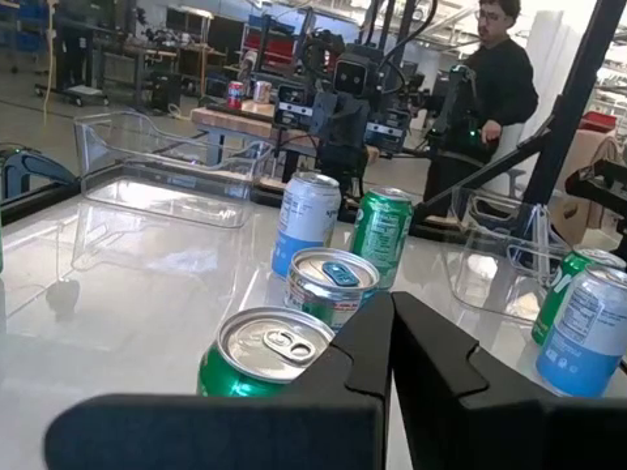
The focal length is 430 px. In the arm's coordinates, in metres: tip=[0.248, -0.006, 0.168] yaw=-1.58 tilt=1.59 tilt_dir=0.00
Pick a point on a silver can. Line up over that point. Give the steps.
Silver can: pixel (332, 278)
Going straight down, the gripper lands: below the picture
Error right in the picture: about -0.015 m
Error up in the picture: about 0.118 m
Picture right, in the arm's axes = (cos(yaw), sin(yaw)) = (cos(-1.58), sin(-1.58)) = (-0.009, -1.000)
Picture up, in the arm's axes = (-sin(yaw), cos(yaw)) = (1.000, -0.009)
Move = error right * picture right + error up * picture up = -0.015 * (-0.009, -1.000) + 0.118 * (1.000, -0.009) = (0.118, 0.014) m
Goal = tip + move = (0.248, -0.006) + (0.118, 0.014) = (0.366, 0.008) m
Distance to move = sqrt(0.118^2 + 0.014^2) = 0.119 m
Lined up to begin with (within 0.02 m)? 0.119 >= 0.02, so no
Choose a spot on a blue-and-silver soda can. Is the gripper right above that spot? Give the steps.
Blue-and-silver soda can: pixel (605, 302)
Going straight down, the gripper lands: below the picture
Error right in the picture: about 0.230 m
Error up in the picture: about 0.240 m
Picture right, in the arm's axes = (cos(yaw), sin(yaw)) = (cos(-1.58), sin(-1.58)) = (-0.009, -1.000)
Picture up, in the arm's axes = (-sin(yaw), cos(yaw)) = (1.000, -0.009)
Move = error right * picture right + error up * picture up = 0.230 * (-0.009, -1.000) + 0.240 * (1.000, -0.009) = (0.238, -0.232) m
Goal = tip + move = (0.248, -0.006) + (0.238, -0.232) = (0.486, -0.238) m
Distance to move = sqrt(0.238^2 + (-0.232)^2) = 0.332 m
Lined up (within 0.02 m)? 0.332 >= 0.02, so no
